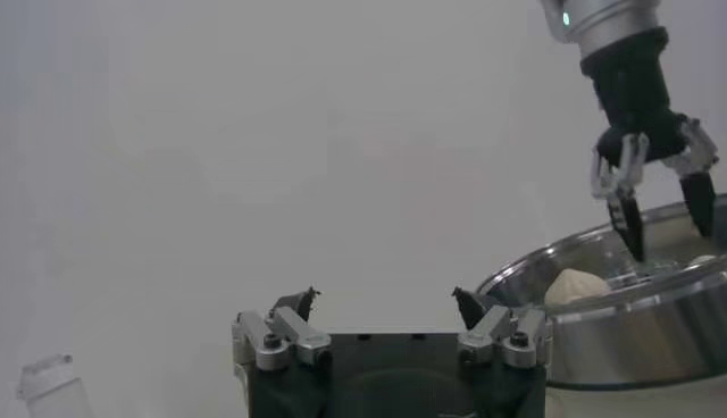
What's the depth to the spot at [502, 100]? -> 28.0 inches
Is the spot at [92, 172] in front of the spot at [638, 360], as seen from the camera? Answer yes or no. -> no
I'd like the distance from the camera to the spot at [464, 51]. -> 27.7 inches
